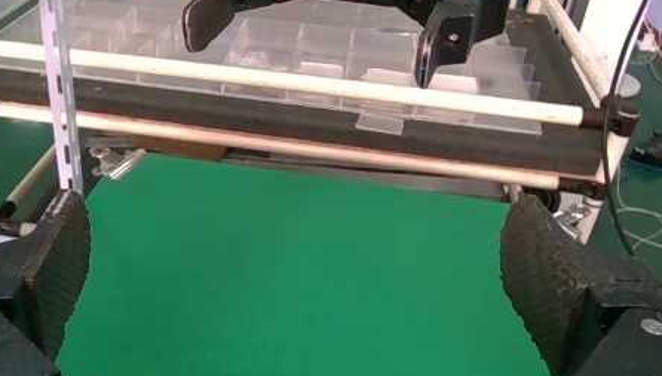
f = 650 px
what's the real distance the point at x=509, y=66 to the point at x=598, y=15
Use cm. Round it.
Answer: 73
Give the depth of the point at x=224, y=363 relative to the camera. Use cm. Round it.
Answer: 58
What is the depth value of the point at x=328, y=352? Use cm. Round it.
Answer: 61
